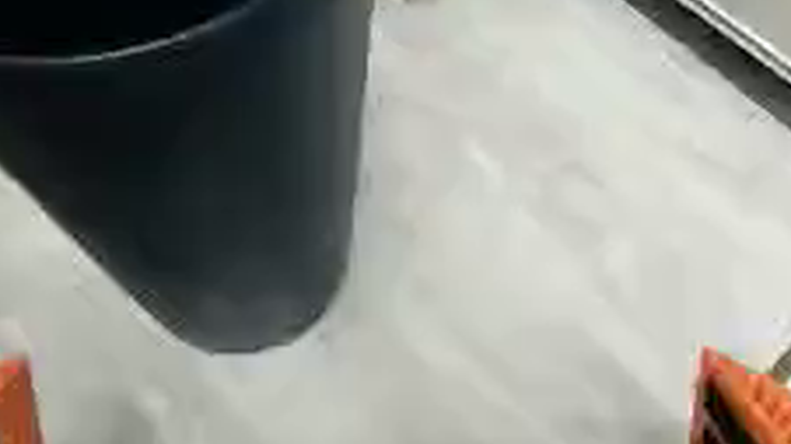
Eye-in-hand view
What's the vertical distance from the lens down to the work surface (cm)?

It's 26.1cm up.

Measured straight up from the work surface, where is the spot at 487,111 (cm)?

Its height is 0.0cm.

